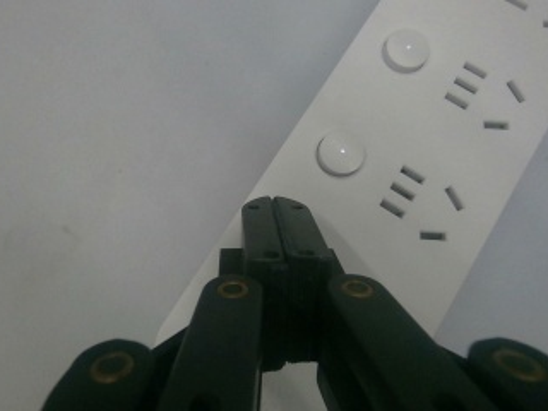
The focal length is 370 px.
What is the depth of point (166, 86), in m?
0.156
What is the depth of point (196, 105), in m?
0.154
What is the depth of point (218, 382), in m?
0.050
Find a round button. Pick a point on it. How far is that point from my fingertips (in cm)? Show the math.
Where the fingertips would meet: pixel (260, 227), depth ≈ 11.2 cm
Round button: pixel (341, 154), depth ≈ 11.5 cm
Ahead = object depth - fingertip depth = 11.5 - 11.2 = 0.3 cm
Right of the fingertips ≈ 2.5 cm
Down from the fingertips ≈ -2.2 cm
Straight-line distance = √(ahead² + right² + down²) = √(0.3² + 2.5² + (-2.2)²) = 3.3 cm
